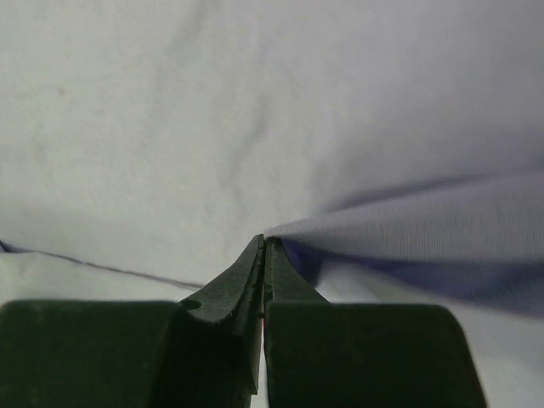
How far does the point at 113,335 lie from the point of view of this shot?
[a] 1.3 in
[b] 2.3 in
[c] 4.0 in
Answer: a
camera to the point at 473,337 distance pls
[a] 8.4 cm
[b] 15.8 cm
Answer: b
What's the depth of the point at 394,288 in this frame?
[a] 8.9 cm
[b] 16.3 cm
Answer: b
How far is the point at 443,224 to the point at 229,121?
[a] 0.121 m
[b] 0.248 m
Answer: a
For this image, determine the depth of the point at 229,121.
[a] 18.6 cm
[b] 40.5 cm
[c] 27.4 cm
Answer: a
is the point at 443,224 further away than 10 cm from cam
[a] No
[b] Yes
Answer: b
